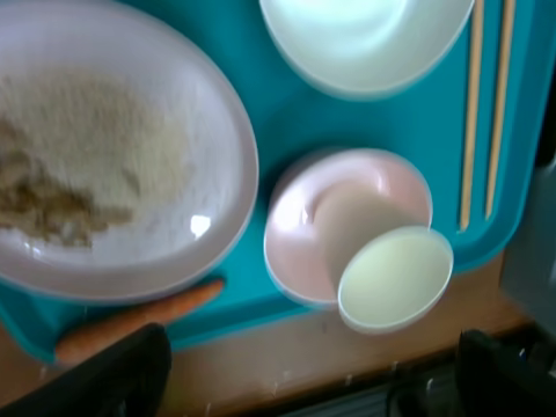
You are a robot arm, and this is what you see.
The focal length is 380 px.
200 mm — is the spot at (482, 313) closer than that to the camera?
no

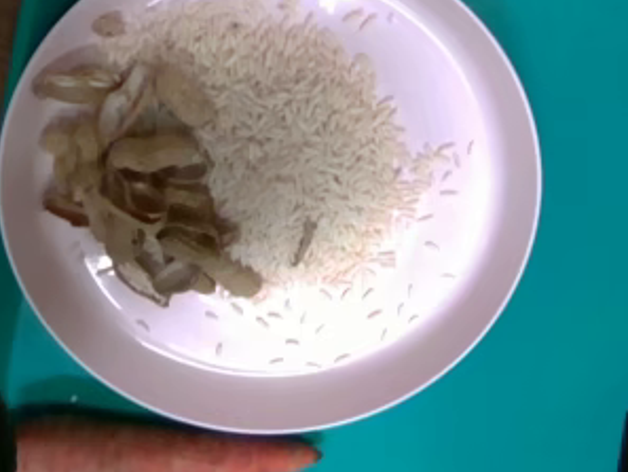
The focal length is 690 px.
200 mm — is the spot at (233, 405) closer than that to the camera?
no

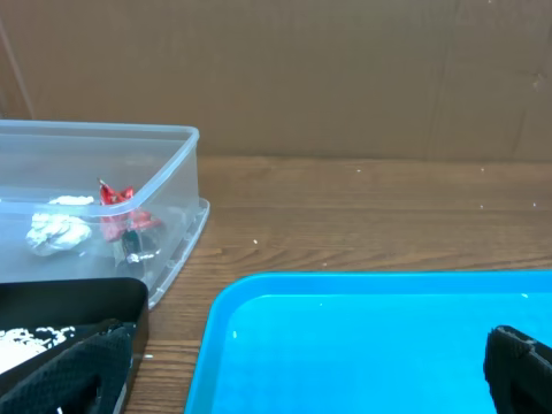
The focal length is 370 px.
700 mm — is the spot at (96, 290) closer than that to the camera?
yes

